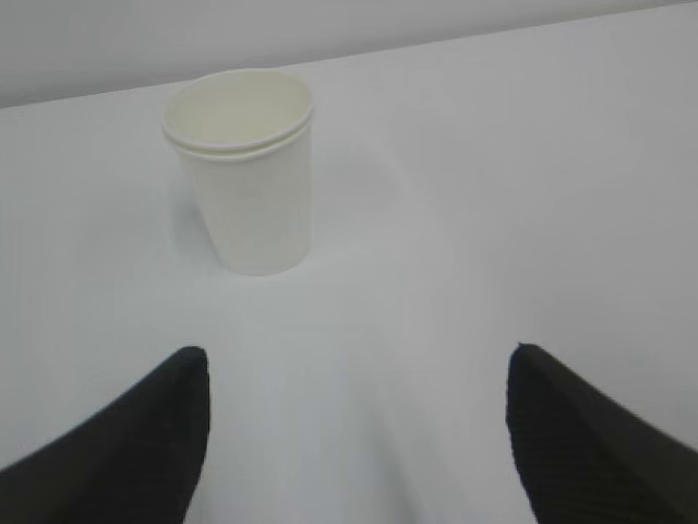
distance from camera to point column 625, row 462?
(A) 74 mm (B) 121 mm (C) 45 mm (D) 200 mm
(A) 74 mm
What's the distance from my viewpoint to point column 688, row 427?
(A) 340 mm (B) 139 mm (C) 217 mm (D) 89 mm
(C) 217 mm
Q: distance between point column 688, row 427 and point column 21, row 235?
(A) 1852 mm (B) 615 mm (C) 355 mm (D) 1068 mm
(C) 355 mm
Depth check: is point column 562, row 206 in front of point column 601, row 326 from the camera's point of view?
(A) No (B) Yes
(A) No
How far is point column 675, row 416 from where the picture was taken?
(A) 47 mm (B) 22 mm (C) 102 mm (D) 221 mm
(D) 221 mm
With point column 21, row 235 as zero, what's the depth of point column 426, row 20?
(A) 317 mm (B) 203 mm
(B) 203 mm
Find the real distance, not the image one, between point column 675, row 416 and point column 601, row 326.
(A) 49 mm (B) 105 mm
(A) 49 mm
